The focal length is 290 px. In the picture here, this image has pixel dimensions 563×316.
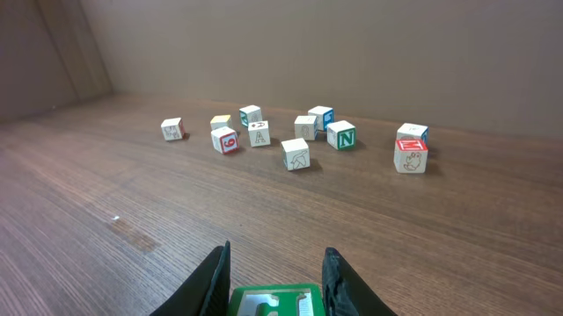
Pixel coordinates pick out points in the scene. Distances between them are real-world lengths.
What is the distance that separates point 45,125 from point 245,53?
0.523 metres

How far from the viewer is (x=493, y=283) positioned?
0.204 meters

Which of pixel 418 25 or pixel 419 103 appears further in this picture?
pixel 419 103

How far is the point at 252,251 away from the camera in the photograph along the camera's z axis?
0.840ft

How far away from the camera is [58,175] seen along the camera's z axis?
43.4 centimetres

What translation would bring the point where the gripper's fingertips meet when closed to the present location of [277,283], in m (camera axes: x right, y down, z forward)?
(-0.001, 0.064, 0.129)

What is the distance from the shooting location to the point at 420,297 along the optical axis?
201mm

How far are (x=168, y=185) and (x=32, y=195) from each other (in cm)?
19.5

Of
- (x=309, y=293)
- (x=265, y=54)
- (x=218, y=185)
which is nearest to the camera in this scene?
(x=309, y=293)

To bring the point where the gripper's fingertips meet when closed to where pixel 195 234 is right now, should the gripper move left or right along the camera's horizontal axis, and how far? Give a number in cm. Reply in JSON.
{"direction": "left", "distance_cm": 8.2}

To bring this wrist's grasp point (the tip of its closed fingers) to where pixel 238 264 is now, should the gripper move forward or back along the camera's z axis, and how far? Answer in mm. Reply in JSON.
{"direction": "forward", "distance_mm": 150}

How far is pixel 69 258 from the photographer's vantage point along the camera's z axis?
27.2 cm

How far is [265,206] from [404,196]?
0.488 feet

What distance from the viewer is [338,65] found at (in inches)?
19.17

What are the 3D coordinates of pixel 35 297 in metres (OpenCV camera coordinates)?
(-0.204, 0.117, 0.237)

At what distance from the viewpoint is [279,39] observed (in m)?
0.526

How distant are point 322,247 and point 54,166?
46.4 cm

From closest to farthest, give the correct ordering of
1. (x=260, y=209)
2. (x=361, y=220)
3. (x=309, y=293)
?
1. (x=309, y=293)
2. (x=361, y=220)
3. (x=260, y=209)

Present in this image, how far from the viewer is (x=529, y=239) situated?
0.771 ft

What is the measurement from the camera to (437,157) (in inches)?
14.23

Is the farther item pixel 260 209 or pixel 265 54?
pixel 265 54

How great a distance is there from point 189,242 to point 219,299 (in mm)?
215

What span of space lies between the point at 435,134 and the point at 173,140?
0.425 meters

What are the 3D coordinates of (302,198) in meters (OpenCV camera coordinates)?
(0.026, 0.046, 0.316)

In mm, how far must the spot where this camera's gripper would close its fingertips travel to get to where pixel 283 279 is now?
146

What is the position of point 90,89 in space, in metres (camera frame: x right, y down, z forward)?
(-0.609, -0.222, 0.913)
